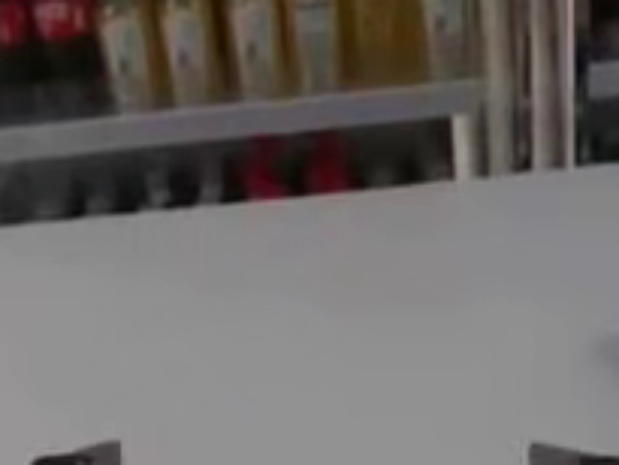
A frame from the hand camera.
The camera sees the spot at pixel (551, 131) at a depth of 106 centimetres.
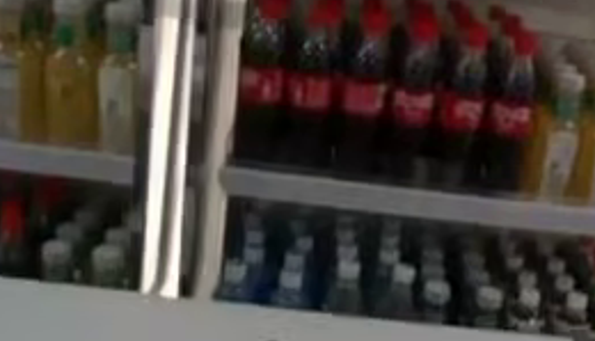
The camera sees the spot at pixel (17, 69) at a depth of 106 centimetres.
